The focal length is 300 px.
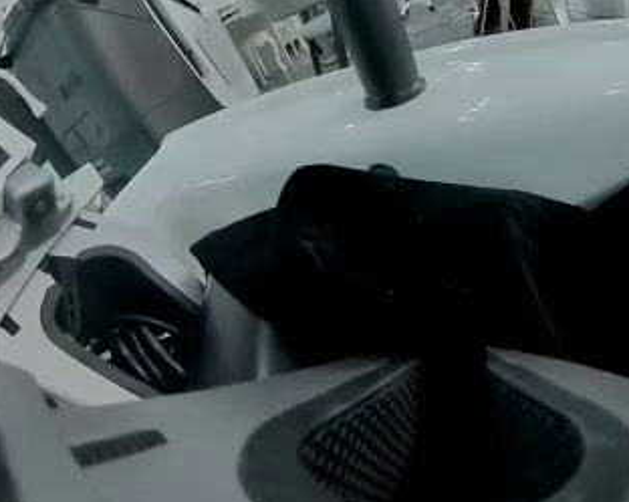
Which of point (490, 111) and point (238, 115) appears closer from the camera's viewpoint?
point (490, 111)

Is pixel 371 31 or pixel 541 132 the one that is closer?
pixel 541 132

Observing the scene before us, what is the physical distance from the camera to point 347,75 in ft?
0.778

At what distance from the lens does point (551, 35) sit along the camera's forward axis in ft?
0.431

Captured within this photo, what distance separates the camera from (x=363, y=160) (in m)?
0.177

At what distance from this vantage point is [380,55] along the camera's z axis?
0.157 meters

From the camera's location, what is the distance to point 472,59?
0.161 m

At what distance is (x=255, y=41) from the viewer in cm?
228.6

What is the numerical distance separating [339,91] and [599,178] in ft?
0.657

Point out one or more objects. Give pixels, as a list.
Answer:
- bag (460, 248)

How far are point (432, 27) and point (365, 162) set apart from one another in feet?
7.675

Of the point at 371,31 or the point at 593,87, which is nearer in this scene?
the point at 593,87

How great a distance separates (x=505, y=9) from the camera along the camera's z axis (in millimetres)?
1053

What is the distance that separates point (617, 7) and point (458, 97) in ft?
7.316

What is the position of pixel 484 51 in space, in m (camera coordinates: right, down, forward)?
(0.109, -0.141, 0.160)

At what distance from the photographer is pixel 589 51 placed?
10.7 cm

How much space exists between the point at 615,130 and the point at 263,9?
1252mm

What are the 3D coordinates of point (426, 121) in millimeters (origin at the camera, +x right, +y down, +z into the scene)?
(59, -72, 153)
